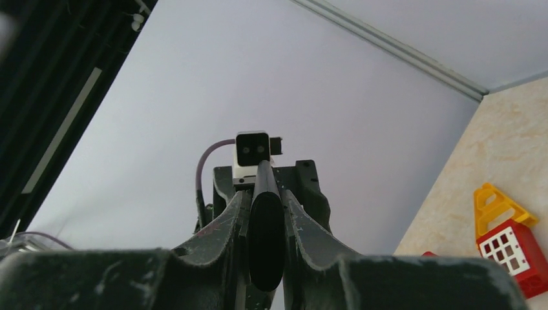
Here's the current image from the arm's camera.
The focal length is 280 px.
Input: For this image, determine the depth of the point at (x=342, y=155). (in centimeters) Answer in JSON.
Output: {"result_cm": 78.7}
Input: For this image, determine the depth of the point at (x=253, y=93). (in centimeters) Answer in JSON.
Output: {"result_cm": 79.8}
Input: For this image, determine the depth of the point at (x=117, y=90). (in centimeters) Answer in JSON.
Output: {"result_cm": 81.5}
